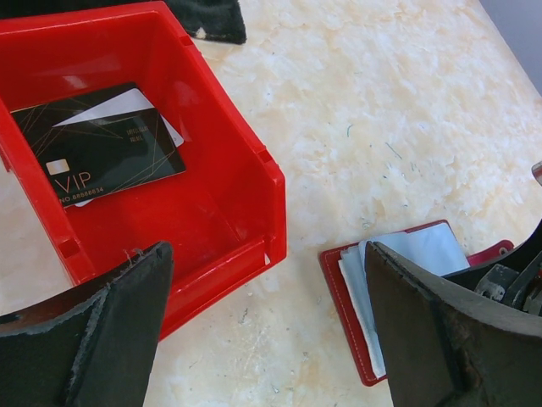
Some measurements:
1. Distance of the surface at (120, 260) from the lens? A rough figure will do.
Approx. 23 cm
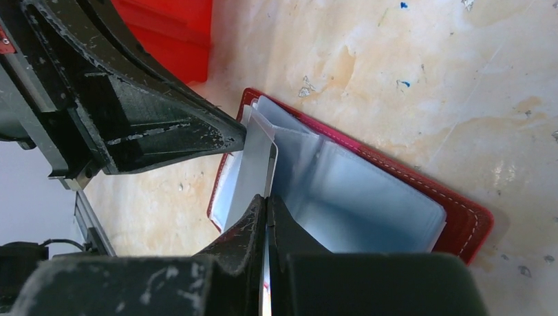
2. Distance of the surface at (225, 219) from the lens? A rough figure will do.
Approx. 22 cm
